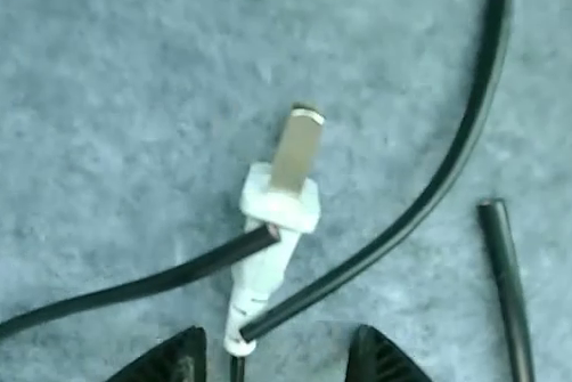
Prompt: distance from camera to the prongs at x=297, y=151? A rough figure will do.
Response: Around 11 centimeters

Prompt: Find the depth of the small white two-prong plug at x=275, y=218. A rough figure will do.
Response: Around 11 centimeters

